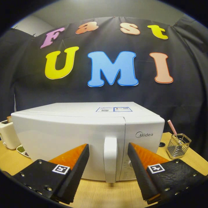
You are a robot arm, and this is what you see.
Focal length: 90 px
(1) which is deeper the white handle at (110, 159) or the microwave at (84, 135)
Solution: The microwave
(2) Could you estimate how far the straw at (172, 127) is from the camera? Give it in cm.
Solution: 30.6 cm
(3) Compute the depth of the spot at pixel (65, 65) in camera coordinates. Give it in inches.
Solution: 24.7 in
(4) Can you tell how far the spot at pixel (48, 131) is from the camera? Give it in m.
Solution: 0.163 m
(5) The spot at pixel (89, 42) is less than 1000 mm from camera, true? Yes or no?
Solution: Yes
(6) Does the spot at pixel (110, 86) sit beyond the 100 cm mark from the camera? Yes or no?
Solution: No
